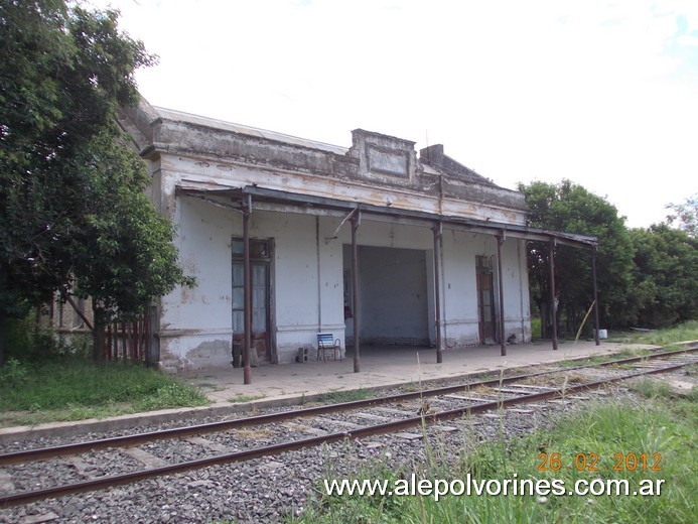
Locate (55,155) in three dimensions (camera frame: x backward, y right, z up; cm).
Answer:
(-875, -479, 174)

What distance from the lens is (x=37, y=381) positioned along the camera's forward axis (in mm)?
8125

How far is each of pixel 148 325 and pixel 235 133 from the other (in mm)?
4834

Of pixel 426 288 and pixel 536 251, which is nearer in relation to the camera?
pixel 426 288

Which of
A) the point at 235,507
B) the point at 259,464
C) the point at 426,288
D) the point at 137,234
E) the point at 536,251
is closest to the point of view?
the point at 235,507

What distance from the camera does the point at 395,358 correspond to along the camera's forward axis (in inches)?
576

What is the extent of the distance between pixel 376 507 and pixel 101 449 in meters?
3.50

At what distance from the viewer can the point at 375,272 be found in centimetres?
1978

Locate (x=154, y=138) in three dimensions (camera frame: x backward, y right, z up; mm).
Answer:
(-11539, -4190, 2660)

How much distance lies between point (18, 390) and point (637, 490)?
7852mm

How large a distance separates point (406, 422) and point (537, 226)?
635 inches

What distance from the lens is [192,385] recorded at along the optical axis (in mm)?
9273

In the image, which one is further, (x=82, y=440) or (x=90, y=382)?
(x=90, y=382)

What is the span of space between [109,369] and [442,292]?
10.7 m

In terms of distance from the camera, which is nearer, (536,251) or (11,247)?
(11,247)

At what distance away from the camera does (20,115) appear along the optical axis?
7.54 metres

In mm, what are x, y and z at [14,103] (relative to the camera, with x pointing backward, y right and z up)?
(-7574, -4732, 2245)

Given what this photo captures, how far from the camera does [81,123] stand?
894 cm

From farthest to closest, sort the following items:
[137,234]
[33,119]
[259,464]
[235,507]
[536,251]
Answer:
[536,251]
[137,234]
[33,119]
[259,464]
[235,507]

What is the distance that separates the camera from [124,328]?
37.4 feet

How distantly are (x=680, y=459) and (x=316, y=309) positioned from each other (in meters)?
10.4

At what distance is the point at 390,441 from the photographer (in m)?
6.00

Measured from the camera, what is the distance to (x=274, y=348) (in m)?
13.1
